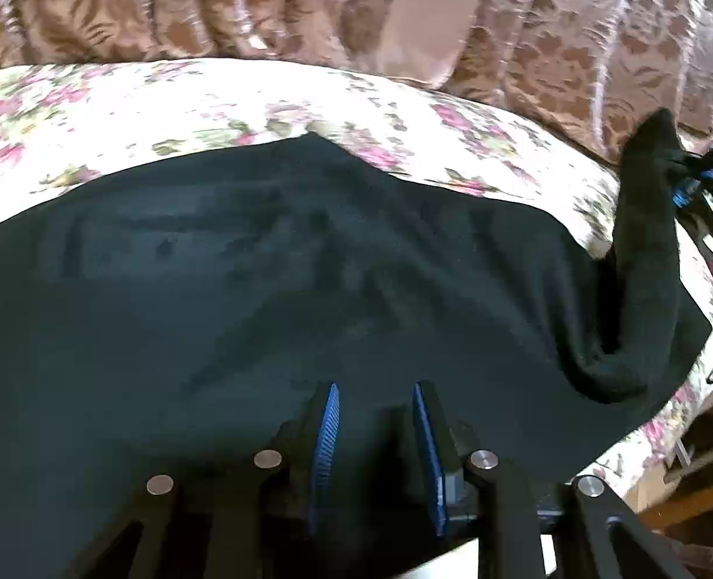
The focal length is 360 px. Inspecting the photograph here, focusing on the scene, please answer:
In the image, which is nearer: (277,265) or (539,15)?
(277,265)

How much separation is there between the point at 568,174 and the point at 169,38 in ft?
2.091

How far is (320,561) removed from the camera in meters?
0.102

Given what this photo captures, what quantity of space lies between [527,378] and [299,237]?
0.147 m

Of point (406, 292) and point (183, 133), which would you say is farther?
point (183, 133)

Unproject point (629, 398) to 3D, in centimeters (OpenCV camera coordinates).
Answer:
(18.9, 7.6, 18.8)

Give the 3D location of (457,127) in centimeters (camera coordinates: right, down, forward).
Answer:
(13.1, -21.5, 42.7)

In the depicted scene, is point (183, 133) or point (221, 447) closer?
point (221, 447)

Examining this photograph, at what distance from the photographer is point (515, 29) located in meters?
0.428

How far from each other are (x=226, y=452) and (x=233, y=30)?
19.41 inches

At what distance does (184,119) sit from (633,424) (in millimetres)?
432

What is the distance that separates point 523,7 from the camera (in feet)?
1.266

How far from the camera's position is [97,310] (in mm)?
128

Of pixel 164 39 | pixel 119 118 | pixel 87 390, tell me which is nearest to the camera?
pixel 87 390

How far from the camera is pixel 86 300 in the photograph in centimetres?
12.8

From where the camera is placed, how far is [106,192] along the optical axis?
0.517 feet

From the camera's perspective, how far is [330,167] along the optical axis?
211 millimetres

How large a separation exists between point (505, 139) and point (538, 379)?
42.8cm

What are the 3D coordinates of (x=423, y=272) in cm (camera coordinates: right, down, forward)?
(3.7, -0.9, 19.5)

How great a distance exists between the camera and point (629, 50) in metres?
0.395

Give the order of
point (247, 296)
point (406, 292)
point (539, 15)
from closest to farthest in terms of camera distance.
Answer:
point (247, 296)
point (406, 292)
point (539, 15)

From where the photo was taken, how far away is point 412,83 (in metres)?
0.484

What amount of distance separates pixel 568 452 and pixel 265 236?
0.203 metres
